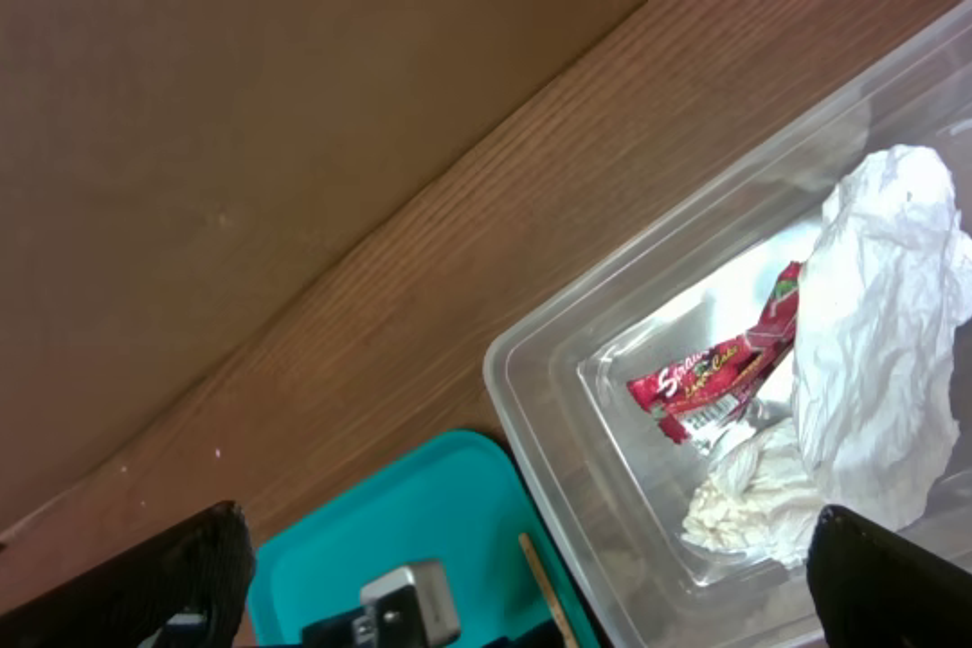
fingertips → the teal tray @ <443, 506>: 370 mm.
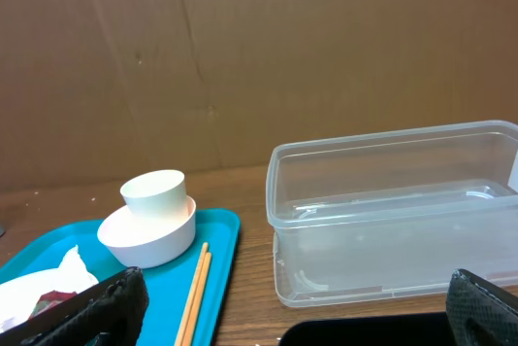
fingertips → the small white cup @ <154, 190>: 356 mm.
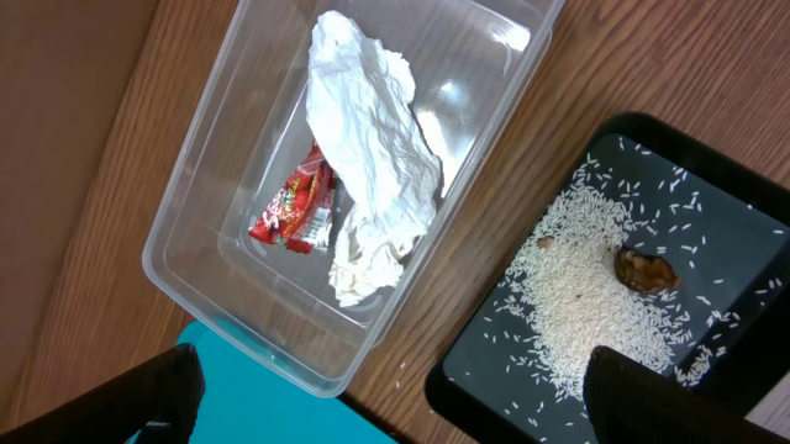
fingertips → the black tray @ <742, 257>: 322 mm.
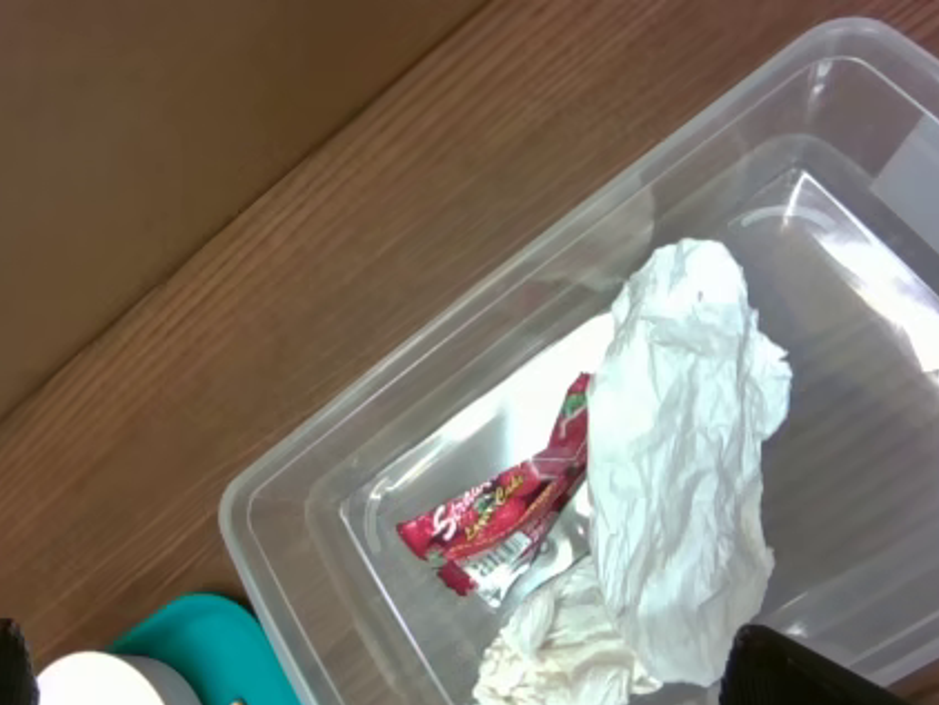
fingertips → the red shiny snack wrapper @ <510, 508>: 244 mm.
